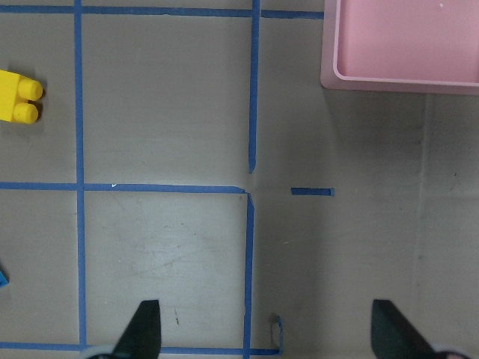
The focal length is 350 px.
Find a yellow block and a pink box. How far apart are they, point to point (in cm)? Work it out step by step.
Yellow block: pixel (19, 90), depth ≈ 44.8 cm
Pink box: pixel (385, 45), depth ≈ 46.7 cm
Gap across the image ≈ 48.6 cm
Depth gap = 46.7 − 44.8 = 1.9 cm
Total distance = √(gap across the image² + depth gap²) = √(48.6² + 1.9²) = 48.6 cm
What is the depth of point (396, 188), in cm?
48.7
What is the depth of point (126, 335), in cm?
11.7
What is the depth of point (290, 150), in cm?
48.3
